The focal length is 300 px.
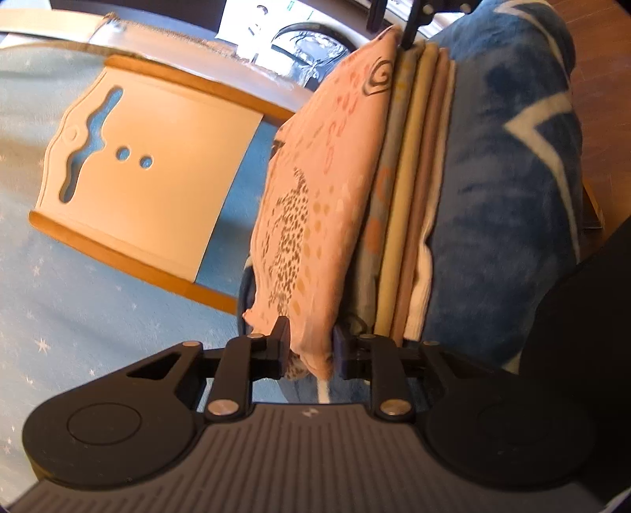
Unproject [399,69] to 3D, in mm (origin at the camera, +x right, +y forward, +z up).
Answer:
(63, 173, 130)

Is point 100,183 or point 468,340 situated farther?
point 100,183

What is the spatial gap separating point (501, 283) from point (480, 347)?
0.032 meters

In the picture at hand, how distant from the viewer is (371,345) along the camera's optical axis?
0.319ft

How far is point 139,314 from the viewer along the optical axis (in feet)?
1.501

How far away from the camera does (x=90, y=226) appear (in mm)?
406

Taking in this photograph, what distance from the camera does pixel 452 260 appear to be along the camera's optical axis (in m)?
0.141

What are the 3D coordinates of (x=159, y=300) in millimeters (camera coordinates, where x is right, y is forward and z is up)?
(-272, 481, -84)

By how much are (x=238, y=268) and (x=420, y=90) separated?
0.448 meters

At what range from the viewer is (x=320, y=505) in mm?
34

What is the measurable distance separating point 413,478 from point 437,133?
0.194 m

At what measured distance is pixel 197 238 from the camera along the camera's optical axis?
0.466 meters

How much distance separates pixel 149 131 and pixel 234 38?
52.62 inches

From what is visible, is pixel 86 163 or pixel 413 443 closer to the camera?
pixel 413 443

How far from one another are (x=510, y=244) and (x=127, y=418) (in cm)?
16.0

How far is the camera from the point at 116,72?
404 mm

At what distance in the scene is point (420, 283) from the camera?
0.150m

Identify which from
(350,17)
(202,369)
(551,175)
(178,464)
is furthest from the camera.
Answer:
(350,17)

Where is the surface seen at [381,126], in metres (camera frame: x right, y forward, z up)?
(0.043, 0.162, 0.076)

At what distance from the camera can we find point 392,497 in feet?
0.113

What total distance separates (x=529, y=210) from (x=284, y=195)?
0.595 ft

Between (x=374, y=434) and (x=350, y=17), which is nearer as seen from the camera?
(x=374, y=434)

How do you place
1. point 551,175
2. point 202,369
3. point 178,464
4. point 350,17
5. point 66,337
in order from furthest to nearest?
point 350,17
point 66,337
point 551,175
point 202,369
point 178,464
